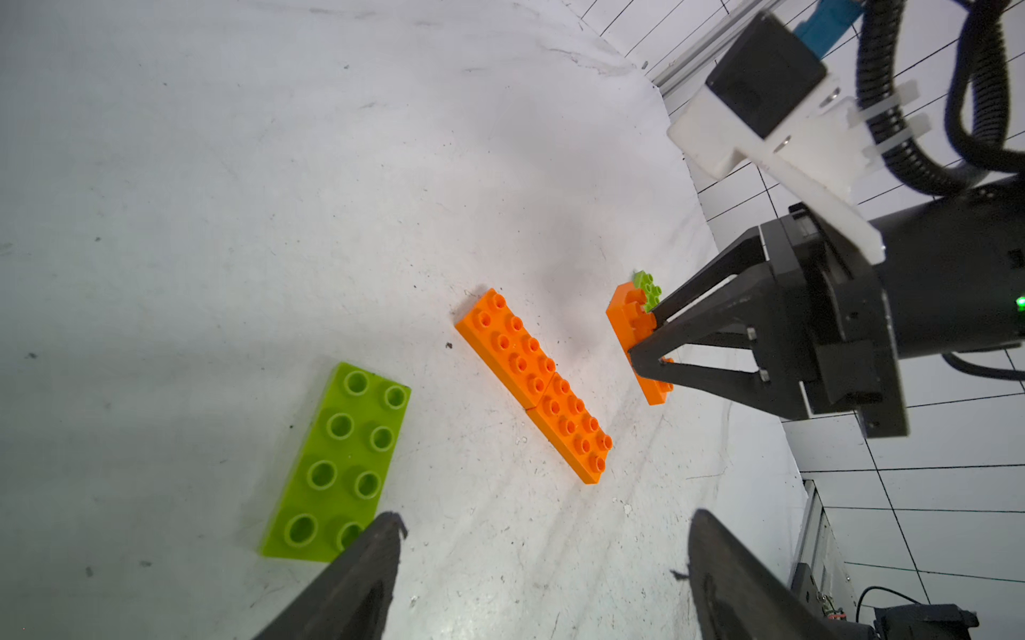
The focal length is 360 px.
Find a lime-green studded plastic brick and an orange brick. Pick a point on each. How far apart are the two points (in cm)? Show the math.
Lime-green studded plastic brick: at (332, 494), depth ~ 12.6 cm
Orange brick: at (507, 348), depth ~ 19.9 cm
Gap in the image plane ~ 7.1 cm
Depth gap = 19.9 - 12.6 = 7.3 cm
Total distance = sqrt(gap in the image plane**2 + depth gap**2) = sqrt(7.1**2 + 7.3**2) = 10.2 cm
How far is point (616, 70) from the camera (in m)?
0.532
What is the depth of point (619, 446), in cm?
26.6
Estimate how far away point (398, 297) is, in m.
0.177
